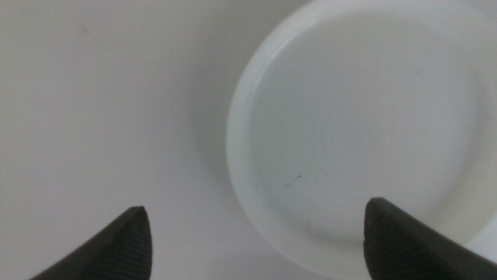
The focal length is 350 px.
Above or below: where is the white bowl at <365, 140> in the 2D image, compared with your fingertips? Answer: Above
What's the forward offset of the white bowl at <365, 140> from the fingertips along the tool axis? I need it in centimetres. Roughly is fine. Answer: 10 centimeters
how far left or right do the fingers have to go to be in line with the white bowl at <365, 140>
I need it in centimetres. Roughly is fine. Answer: Right 7 centimeters
